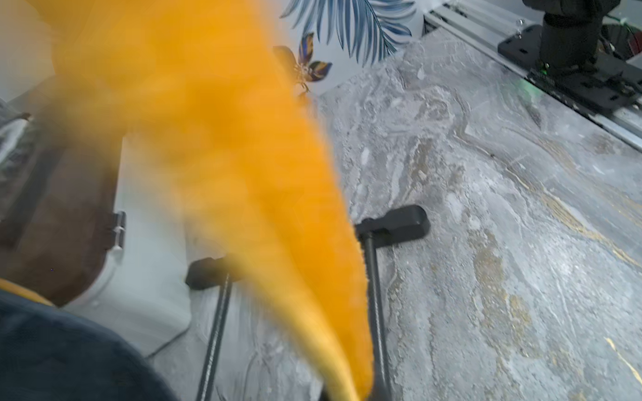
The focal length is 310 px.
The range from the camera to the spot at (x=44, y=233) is 30.7 cm.
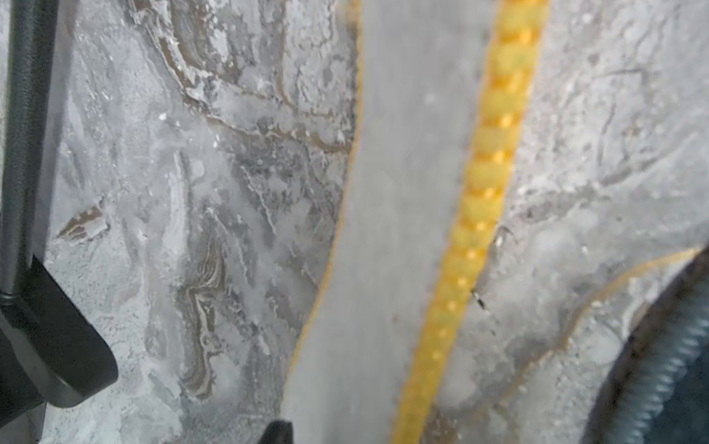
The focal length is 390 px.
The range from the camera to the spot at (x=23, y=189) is 17.1 cm.
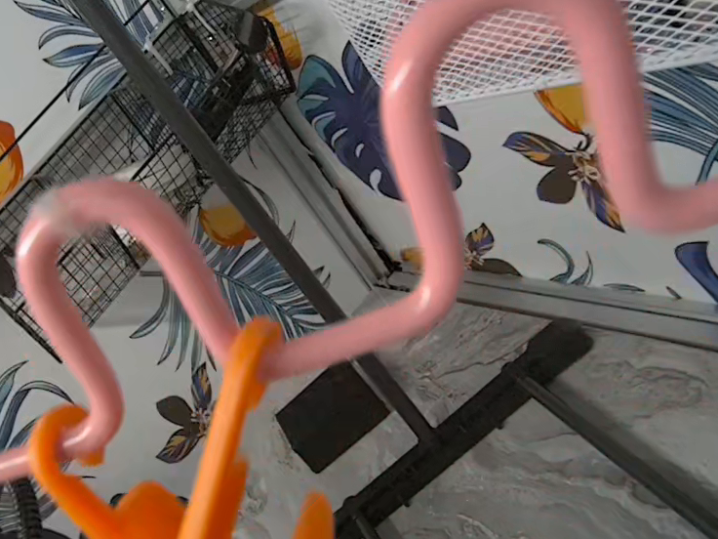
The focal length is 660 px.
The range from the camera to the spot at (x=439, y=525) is 58.5 cm.
